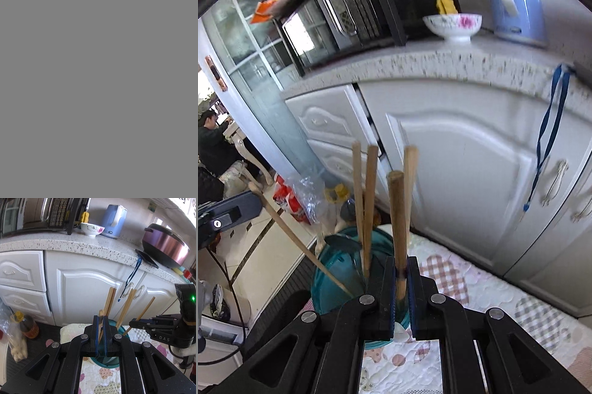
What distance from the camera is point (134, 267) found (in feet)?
1.135

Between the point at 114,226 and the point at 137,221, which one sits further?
the point at 137,221

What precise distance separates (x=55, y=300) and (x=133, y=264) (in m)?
0.448

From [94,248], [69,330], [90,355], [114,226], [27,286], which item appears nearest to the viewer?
[90,355]

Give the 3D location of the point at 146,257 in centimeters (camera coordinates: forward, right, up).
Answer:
(35.3, 21.8, 17.4)

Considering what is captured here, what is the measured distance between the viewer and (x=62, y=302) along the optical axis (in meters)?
0.517

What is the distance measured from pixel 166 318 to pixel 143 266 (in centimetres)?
24.4

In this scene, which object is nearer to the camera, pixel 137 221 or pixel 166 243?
pixel 166 243

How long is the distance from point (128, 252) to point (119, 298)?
0.237 meters

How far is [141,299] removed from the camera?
521 mm

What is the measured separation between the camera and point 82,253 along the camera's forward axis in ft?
1.020

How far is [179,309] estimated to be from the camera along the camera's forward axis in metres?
0.508

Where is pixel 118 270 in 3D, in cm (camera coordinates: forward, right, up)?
(37.5, 8.4, 10.8)

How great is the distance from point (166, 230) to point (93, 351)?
0.597 metres

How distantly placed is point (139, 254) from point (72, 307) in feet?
1.530

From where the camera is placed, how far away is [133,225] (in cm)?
56.3

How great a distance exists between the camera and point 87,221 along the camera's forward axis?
1.443 feet

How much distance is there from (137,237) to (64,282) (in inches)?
27.72

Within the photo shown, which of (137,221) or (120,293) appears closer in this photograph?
(120,293)

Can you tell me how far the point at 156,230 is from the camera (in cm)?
36.5

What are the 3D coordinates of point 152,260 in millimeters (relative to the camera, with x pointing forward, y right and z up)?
(361, 257, 168)

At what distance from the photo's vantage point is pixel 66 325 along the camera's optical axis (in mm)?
727

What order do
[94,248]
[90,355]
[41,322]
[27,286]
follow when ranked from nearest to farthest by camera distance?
[90,355], [94,248], [27,286], [41,322]
